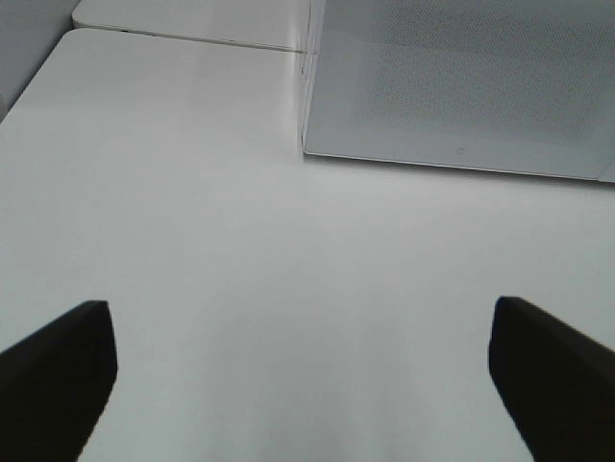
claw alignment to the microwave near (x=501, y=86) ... 18cm to the right, 2cm up
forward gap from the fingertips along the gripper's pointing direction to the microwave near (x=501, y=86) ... 34cm
